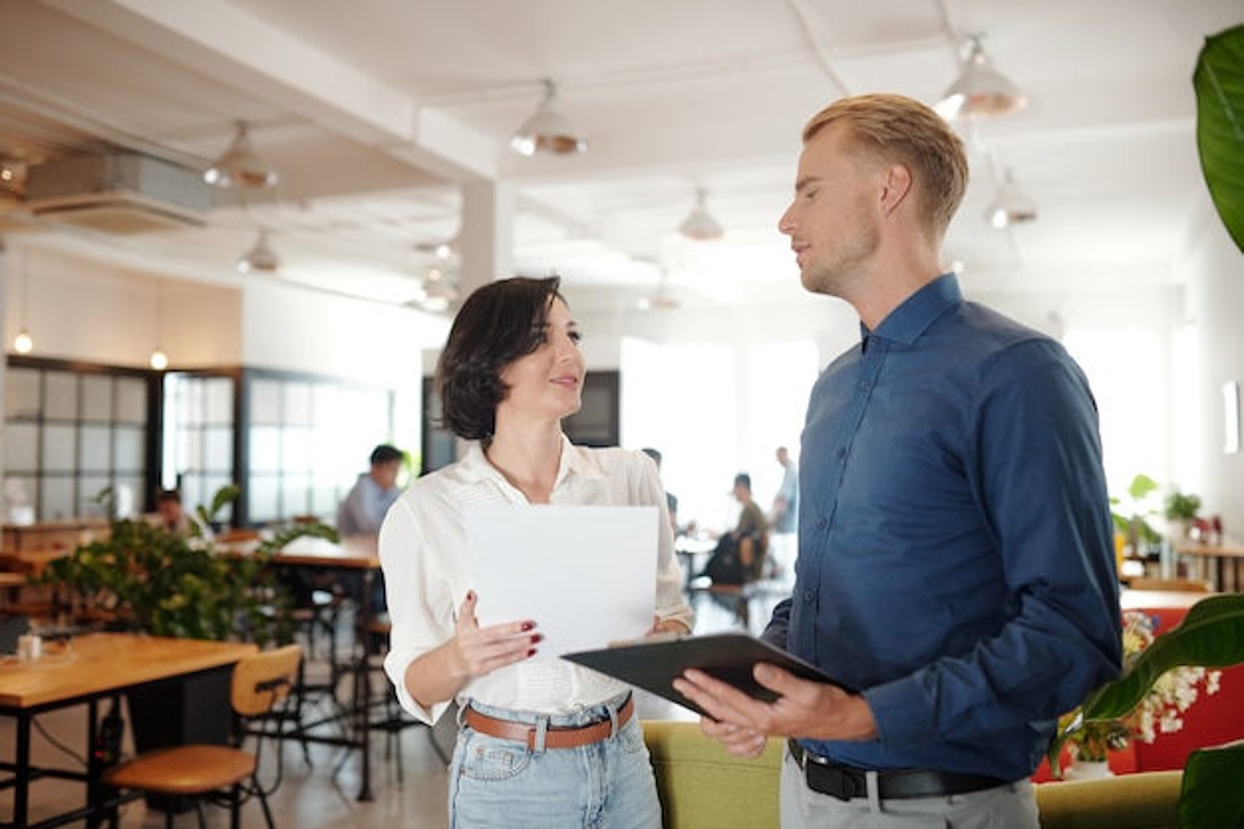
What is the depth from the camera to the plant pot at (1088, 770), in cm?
269.3
